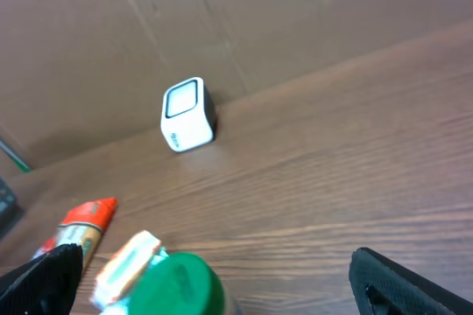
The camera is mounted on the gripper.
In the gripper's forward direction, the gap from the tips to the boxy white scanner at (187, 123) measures 0.409 m.
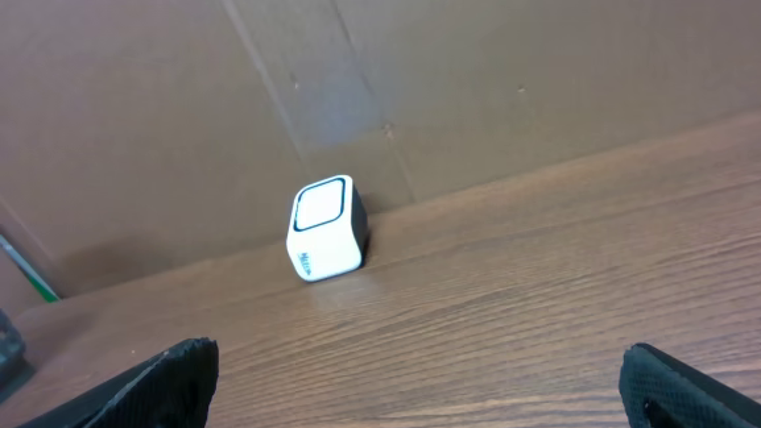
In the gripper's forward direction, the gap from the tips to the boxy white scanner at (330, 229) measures 0.391 m.
